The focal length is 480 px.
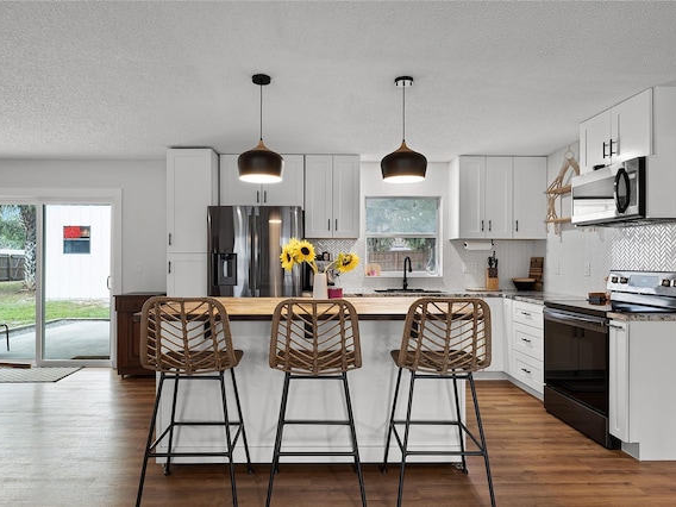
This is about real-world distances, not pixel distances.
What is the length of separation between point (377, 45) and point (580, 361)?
255 cm

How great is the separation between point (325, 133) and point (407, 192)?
5.24 feet

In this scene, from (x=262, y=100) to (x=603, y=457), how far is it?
3.23m

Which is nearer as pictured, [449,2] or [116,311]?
[449,2]

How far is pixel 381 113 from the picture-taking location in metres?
3.70

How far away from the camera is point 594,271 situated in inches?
172

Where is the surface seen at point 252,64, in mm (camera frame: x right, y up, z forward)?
(-486, 1076, 2750)

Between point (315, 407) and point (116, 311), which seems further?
point (116, 311)

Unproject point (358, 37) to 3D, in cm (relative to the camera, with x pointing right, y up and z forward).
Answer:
(10, 108, 243)

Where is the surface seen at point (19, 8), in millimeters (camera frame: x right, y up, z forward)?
(-1423, 1093, 2131)

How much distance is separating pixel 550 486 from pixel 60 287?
17.5 ft

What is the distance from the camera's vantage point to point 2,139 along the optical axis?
14.6 feet

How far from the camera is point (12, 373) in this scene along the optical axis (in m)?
5.09

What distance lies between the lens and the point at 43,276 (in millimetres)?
5522

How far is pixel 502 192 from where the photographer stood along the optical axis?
5260 millimetres

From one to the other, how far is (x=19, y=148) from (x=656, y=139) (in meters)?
5.55

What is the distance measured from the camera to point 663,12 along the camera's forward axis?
7.31 ft

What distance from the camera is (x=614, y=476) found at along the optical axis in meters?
2.81

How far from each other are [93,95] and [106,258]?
110 inches

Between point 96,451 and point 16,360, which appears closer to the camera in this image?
point 96,451

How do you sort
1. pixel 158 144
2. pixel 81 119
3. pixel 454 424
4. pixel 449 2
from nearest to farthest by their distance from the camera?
pixel 449 2 → pixel 454 424 → pixel 81 119 → pixel 158 144

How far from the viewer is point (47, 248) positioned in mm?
5558

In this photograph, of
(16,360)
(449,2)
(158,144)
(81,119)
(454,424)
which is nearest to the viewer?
(449,2)
